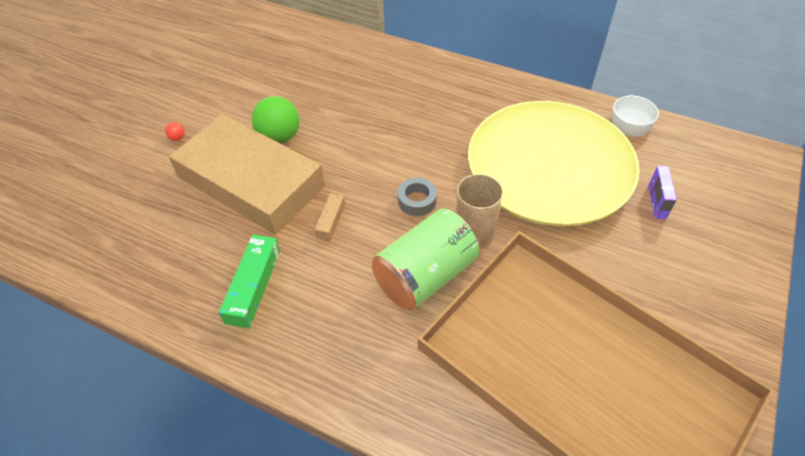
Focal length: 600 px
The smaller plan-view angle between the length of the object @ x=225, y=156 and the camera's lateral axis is 34 deg.
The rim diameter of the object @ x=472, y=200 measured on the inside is 5.1 centimeters.
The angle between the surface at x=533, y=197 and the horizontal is 0 deg.
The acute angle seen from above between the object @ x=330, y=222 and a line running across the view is 76 deg.
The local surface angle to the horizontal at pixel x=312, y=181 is 89 deg.
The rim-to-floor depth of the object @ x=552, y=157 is 2.4 centimeters.
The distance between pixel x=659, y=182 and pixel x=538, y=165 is 15.6 centimeters.
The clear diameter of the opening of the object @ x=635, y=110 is 6.0 centimeters.
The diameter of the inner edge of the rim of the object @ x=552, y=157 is 21.9 centimeters.
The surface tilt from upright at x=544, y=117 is 57 deg.
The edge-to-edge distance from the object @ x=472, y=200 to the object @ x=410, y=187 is 4.0 centimeters.
